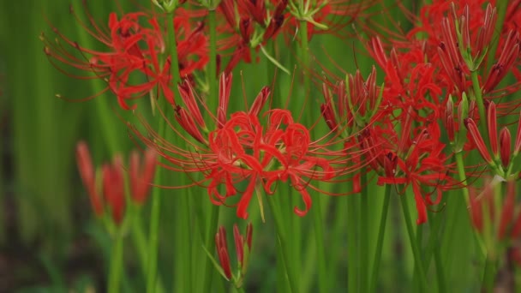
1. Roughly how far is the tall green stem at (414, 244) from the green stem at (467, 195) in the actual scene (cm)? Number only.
6.9
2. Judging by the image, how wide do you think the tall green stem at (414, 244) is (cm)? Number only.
0.6
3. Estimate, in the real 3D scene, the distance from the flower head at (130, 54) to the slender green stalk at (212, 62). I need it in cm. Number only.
8.1
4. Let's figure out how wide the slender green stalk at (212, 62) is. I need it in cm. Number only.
0.6
